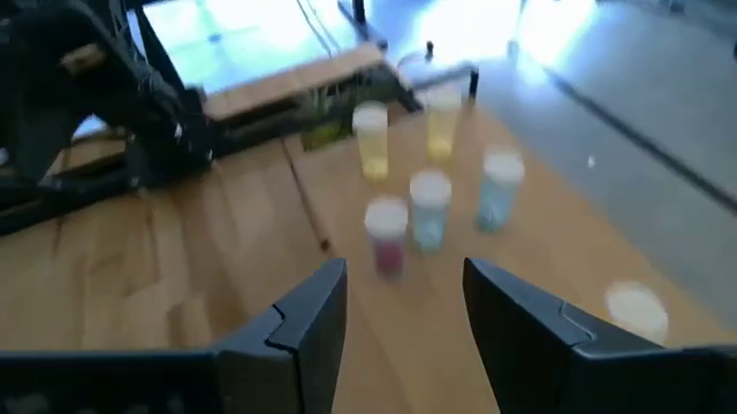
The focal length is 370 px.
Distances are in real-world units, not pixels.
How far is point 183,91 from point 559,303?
685mm

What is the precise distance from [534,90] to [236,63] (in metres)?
1.739

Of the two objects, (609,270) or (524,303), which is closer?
(524,303)

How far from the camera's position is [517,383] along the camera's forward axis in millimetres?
76

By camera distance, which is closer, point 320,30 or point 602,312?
point 602,312

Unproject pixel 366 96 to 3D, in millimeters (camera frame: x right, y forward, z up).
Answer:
(-14, 546, 163)

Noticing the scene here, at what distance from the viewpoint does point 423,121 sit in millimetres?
367

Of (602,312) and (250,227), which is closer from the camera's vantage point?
(602,312)

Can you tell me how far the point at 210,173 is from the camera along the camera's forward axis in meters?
0.555

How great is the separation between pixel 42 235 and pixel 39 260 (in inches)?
1.77

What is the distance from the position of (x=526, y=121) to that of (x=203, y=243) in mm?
1719

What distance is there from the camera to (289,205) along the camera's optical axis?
0.506 meters

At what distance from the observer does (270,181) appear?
53.6cm

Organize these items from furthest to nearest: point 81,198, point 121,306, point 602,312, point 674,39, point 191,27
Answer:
point 191,27 > point 674,39 > point 81,198 > point 121,306 > point 602,312

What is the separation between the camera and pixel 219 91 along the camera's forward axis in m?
0.678

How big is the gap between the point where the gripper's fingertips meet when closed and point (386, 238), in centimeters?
11.7

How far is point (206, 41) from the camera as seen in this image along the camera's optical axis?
2.466 meters

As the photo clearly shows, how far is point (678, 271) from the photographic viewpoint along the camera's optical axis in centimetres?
129.5

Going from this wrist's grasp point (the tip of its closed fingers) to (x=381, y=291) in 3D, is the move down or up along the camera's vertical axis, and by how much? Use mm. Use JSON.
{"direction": "down", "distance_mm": 41}

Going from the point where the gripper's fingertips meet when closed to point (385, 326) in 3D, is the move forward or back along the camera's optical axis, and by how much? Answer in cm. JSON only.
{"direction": "forward", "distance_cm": 13.8}

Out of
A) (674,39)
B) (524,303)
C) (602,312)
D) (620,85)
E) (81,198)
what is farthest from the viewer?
(674,39)

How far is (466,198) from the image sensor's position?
30.6 cm

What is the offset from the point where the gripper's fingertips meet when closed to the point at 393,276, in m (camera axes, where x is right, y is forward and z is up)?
(0.002, 0.159, -0.031)

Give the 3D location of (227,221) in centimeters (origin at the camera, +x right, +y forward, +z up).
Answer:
(-19.8, 49.7, -1.9)

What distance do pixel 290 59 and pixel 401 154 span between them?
2.169 m

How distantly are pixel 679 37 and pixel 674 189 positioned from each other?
4.054ft

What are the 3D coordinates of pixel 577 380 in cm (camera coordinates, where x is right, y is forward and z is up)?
(3.1, 5.7, -2.7)
